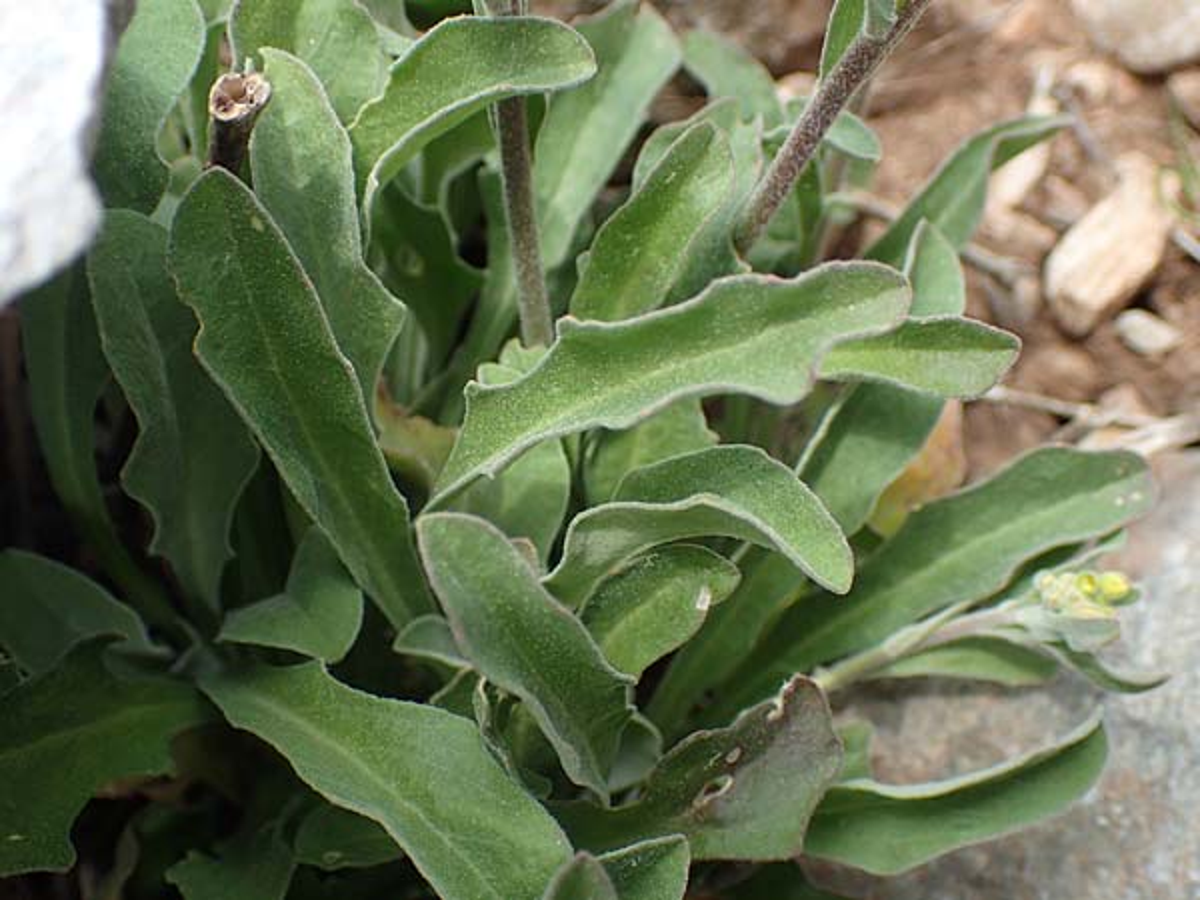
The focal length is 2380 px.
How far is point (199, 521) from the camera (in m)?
0.244
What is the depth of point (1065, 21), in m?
0.346
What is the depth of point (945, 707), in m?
0.277
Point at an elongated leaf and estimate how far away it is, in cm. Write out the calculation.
Location: (699, 361)
Edge pixels: (459, 437), (903, 281)
Span in the image = √((903 − 459)² + (437 − 281)²) = 471 px
Real span ≈ 4.4 cm
Distance = focal length × real span / span in the image = 2380 × 4.4 / 471 = 22.2 cm
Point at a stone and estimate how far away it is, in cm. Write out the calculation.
Location: (1109, 251)
Edge pixels: (1063, 329), (1157, 167)
Span in the image = √((1157 − 1063)² + (329 − 167)²) = 187 px
Real span ≈ 2.5 cm
Distance = focal length × real span / span in the image = 2380 × 2.5 / 187 = 31.8 cm
